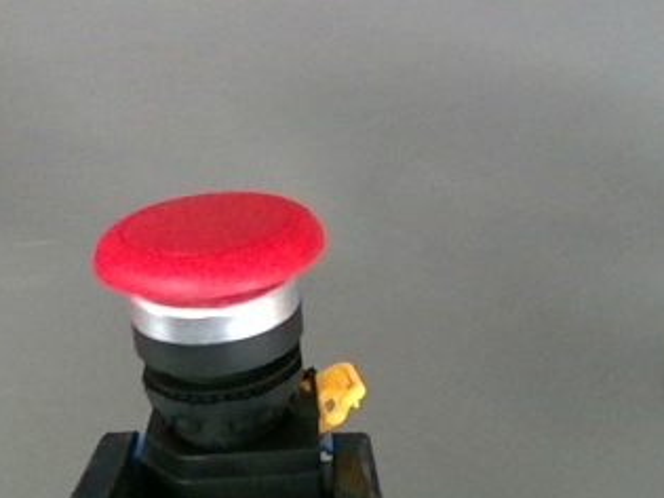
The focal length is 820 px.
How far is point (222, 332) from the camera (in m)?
0.13
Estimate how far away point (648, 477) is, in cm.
36.7
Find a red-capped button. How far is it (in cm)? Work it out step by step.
Location: (205, 250)
Opposite edges: (93, 266), (323, 233)
Apparent span = √((323 - 93)² + (266 - 233)²) = 232 px
Physical span ≈ 3.9 cm
Depth = focal length × physical span / apparent span = 820 × 3.9 / 232 = 13.8 cm
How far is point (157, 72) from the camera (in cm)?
31.9
